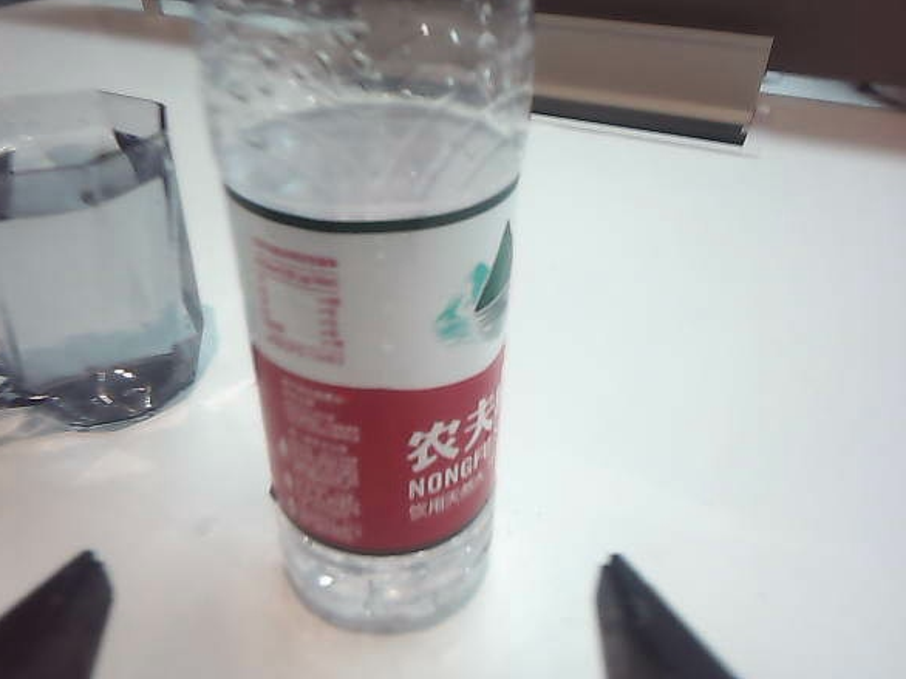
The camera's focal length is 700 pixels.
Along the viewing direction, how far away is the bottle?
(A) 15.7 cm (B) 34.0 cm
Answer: (A) 15.7 cm
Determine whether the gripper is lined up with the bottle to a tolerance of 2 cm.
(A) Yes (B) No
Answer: (B) No
